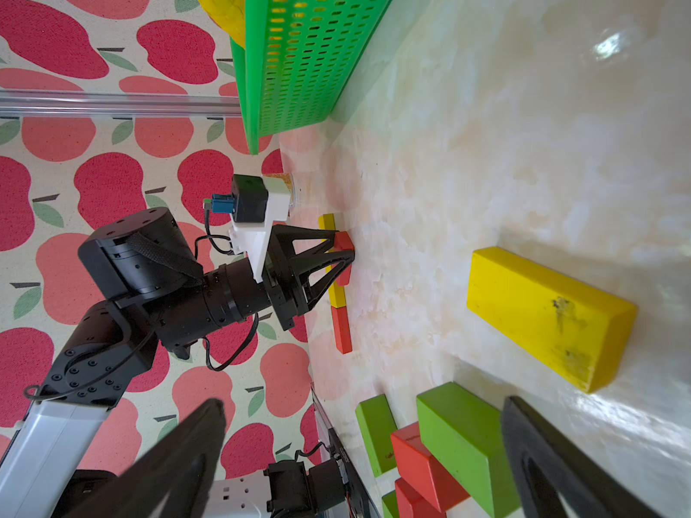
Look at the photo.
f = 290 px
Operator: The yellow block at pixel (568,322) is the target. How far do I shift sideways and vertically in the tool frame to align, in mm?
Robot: right by 74 mm / up by 20 mm
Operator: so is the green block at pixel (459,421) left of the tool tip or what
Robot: no
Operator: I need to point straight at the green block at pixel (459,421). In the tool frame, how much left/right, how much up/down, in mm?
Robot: right by 53 mm / down by 59 mm
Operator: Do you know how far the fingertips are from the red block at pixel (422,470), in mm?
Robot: 133 mm
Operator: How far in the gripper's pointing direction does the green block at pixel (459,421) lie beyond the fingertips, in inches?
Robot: 1.5 in
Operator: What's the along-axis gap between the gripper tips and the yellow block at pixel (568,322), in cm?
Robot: 2.0 cm
